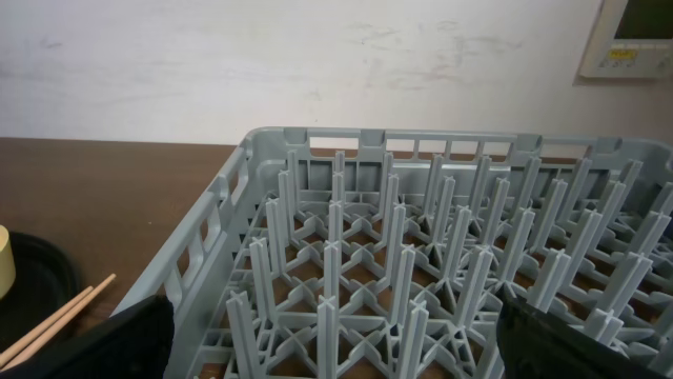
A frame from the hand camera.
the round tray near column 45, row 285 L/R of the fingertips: Left.
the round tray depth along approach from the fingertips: 17.8 cm.
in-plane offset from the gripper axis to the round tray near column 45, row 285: 27.3 cm left and 14.5 cm down.
